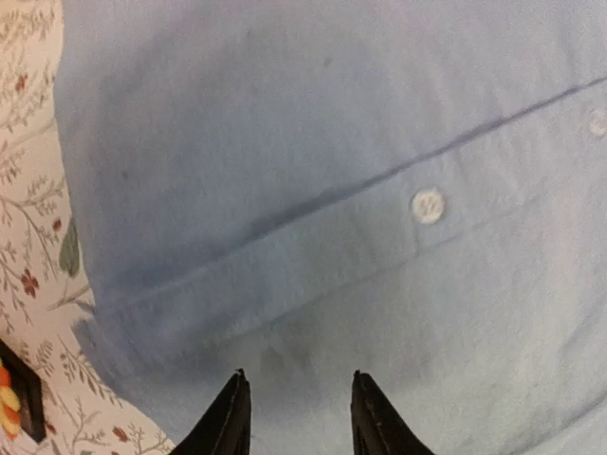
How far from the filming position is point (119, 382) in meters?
0.136

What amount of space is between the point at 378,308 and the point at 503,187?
0.066 meters

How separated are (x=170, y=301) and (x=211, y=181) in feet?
0.177

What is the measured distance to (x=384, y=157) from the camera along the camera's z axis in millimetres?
112

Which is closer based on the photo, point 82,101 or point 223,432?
point 223,432

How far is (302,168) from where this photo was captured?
4.55 inches

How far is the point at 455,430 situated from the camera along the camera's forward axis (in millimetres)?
114

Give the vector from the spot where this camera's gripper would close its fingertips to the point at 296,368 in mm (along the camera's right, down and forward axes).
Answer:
(-2, 6, 27)

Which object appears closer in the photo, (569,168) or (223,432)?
(223,432)

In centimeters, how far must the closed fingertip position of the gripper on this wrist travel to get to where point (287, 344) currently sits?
2.8

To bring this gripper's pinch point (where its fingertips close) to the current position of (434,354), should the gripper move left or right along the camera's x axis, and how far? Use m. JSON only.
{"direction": "right", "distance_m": 0.052}

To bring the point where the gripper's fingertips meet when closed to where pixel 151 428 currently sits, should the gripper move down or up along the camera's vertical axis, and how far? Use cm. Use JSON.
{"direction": "down", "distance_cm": 5.8}

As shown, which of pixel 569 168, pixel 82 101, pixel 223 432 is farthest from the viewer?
pixel 82 101

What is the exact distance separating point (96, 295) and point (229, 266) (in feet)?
0.251

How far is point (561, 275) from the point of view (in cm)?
10.3

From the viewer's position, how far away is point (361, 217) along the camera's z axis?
0.114 m

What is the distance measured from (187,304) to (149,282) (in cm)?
2.0

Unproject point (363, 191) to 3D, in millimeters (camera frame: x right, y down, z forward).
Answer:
(22, -11, 113)

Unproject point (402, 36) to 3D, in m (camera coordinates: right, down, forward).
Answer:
(0.040, -0.072, 0.107)

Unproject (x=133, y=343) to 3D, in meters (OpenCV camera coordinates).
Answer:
(-0.079, 0.057, 0.132)

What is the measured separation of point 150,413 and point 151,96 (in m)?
0.155

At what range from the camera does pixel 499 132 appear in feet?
0.340

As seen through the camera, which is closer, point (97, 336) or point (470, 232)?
point (470, 232)

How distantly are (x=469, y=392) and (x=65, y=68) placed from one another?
0.837 ft

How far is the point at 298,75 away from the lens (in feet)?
0.373

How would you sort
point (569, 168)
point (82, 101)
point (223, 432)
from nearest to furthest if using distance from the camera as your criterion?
point (223, 432) → point (569, 168) → point (82, 101)

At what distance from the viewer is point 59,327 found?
0.141m
